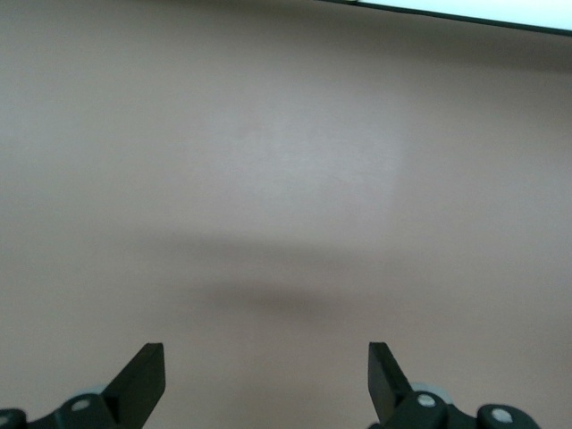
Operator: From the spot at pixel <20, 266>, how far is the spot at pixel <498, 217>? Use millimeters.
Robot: Just about 727 millimeters.
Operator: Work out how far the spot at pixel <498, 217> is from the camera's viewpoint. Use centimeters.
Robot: I'd say 51.6 centimeters.
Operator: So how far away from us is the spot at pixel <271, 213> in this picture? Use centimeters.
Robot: I'd say 51.6 centimeters.
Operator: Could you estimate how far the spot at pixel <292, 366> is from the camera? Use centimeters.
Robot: The depth is 53.4 centimeters.
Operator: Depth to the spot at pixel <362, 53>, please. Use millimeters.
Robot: About 498 millimeters from the camera.
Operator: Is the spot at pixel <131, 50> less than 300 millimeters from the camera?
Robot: Nope.
